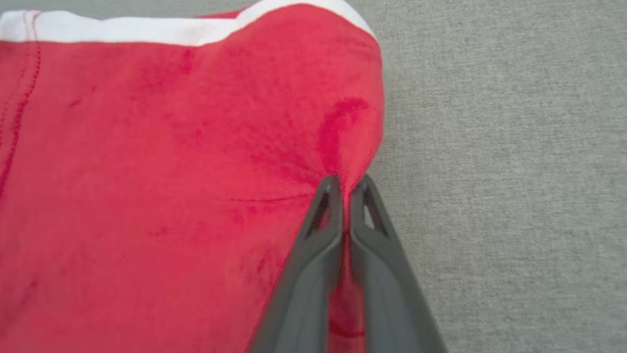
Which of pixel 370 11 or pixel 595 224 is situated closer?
pixel 595 224

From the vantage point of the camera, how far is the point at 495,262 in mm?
141

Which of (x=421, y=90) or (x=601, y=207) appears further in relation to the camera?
(x=421, y=90)

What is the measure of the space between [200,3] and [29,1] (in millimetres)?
167

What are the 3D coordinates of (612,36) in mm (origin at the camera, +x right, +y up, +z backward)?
(158, 74, -170)

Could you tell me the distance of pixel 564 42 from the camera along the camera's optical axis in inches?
6.82

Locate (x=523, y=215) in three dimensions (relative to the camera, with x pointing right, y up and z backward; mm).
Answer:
(89, -17, -145)

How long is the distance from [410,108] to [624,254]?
4.24 inches

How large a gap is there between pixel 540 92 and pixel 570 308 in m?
0.099

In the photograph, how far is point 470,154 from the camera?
0.522 ft

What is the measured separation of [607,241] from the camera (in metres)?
0.136

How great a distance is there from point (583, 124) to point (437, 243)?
0.297ft

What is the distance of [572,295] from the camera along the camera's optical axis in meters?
0.132

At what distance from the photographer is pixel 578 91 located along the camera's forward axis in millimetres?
162

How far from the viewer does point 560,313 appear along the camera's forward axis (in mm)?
131

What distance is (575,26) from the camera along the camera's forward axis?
0.176m

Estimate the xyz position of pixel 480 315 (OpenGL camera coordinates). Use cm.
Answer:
(6.5, -5.4, -13.6)

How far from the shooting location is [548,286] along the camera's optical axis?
0.135 m

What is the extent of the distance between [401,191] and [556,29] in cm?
12.7

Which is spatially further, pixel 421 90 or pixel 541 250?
pixel 421 90

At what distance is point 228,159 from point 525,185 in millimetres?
128
